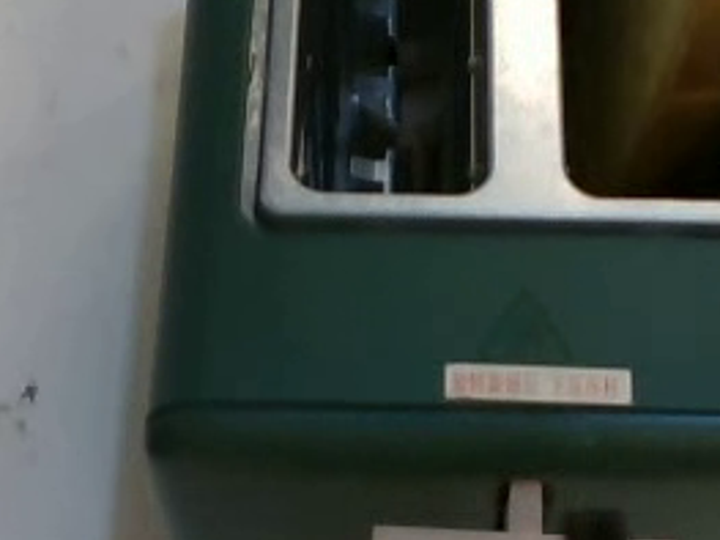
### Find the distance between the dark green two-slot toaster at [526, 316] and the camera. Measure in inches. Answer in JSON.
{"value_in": 10.7}

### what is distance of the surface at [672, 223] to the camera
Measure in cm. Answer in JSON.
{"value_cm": 27.9}

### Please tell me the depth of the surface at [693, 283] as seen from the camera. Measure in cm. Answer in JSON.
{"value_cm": 27.4}

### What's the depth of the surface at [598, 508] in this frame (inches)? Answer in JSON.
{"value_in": 10.8}

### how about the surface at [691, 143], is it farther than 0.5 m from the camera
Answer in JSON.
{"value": false}

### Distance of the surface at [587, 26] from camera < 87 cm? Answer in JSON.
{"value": true}

